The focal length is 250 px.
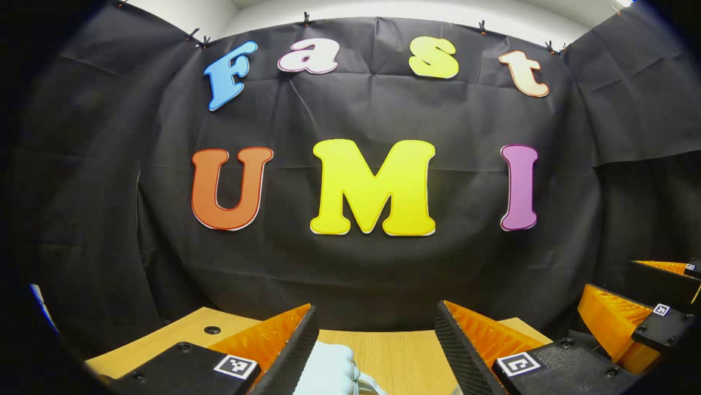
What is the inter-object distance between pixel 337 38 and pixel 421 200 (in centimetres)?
73.0

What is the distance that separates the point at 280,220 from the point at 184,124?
59.7cm

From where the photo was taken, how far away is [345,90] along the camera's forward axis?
691 mm

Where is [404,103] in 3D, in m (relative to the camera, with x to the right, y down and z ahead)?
(0.158, -0.326, 0.670)

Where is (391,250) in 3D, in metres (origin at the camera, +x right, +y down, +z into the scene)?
(0.107, 0.159, 0.623)

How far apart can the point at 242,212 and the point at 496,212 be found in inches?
29.50

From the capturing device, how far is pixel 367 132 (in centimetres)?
67.0

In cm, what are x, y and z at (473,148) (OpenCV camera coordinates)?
(35.6, -16.7, 63.3)

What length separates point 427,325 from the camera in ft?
2.02

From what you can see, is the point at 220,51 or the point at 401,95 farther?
the point at 220,51

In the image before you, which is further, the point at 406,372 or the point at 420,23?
the point at 420,23

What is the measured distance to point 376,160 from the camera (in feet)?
2.16

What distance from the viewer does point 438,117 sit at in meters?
0.66

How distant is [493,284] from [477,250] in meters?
0.15

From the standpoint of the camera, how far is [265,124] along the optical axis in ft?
2.33

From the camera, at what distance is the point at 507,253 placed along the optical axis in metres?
0.59

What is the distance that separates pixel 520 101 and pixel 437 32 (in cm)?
43.8

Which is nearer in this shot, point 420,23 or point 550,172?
point 550,172

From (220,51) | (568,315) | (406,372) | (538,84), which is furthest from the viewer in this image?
(220,51)

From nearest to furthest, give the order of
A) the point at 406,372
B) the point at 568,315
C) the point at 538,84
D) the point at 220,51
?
the point at 406,372 < the point at 568,315 < the point at 538,84 < the point at 220,51

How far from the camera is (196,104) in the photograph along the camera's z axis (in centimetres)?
74.6

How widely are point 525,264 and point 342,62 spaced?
37.93 inches

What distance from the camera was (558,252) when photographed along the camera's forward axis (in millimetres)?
563
